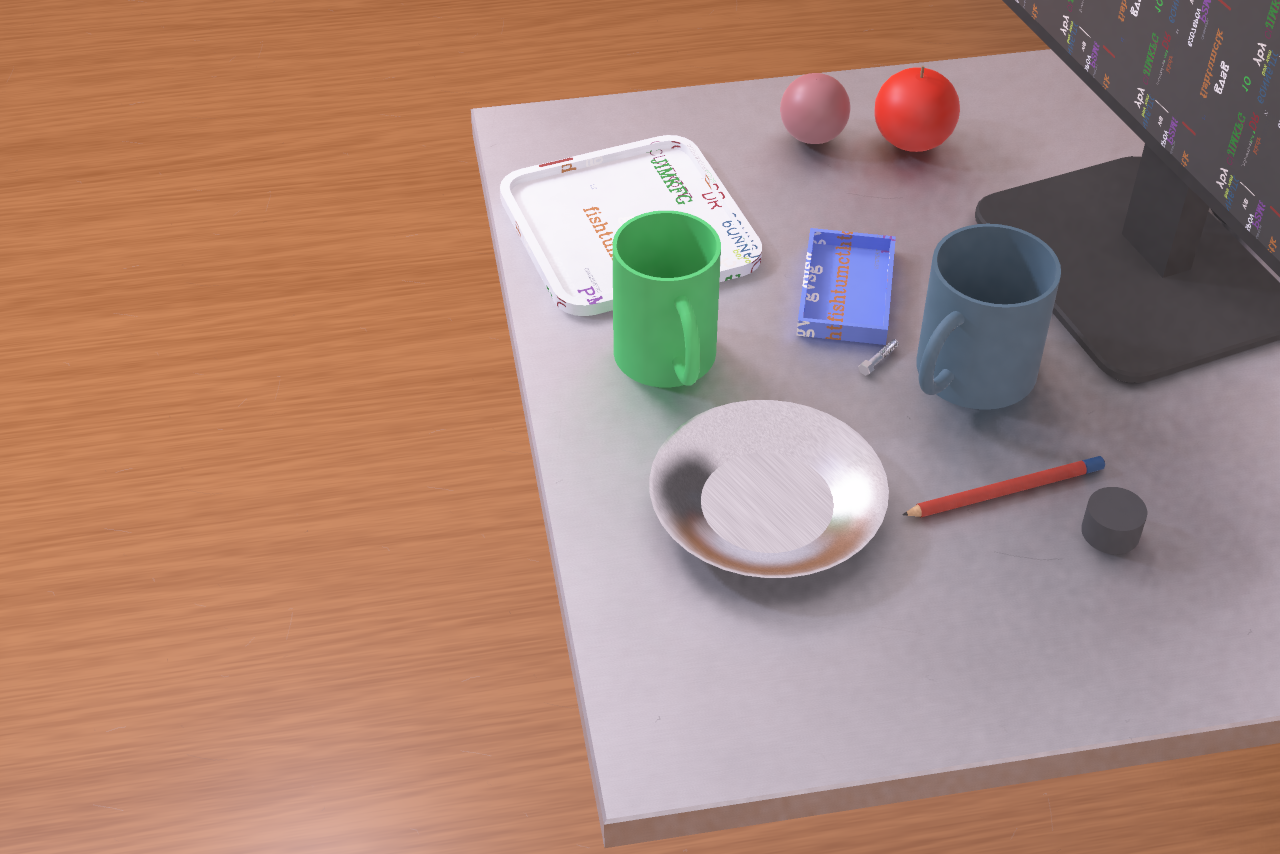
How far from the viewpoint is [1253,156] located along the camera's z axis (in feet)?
3.81

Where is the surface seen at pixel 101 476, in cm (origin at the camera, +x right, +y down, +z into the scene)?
(-66.5, 6.1, 218.2)

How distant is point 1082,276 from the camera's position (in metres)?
1.32

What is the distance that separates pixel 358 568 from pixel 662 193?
0.85 meters

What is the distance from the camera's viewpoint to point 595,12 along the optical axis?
2.90 m

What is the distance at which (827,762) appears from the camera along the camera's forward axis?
103.4 cm

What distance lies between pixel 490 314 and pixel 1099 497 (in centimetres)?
135.3

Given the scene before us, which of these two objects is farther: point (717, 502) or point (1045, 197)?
point (1045, 197)

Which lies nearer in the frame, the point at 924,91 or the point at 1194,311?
the point at 1194,311

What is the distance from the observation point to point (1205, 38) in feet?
3.85

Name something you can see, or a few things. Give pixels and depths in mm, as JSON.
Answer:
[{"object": "cap", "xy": [1114, 520], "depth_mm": 1133}, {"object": "tray", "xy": [605, 195], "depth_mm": 1393}]

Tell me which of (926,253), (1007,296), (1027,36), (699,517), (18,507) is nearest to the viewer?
(699,517)

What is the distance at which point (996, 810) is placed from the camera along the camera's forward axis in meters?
1.86

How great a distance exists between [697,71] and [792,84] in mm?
1391

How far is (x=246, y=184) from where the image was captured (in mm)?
2582

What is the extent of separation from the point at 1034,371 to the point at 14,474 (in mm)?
1420

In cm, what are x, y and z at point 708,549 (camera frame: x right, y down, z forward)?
(4.4, 7.8, 112.7)

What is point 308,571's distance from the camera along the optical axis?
2.08m
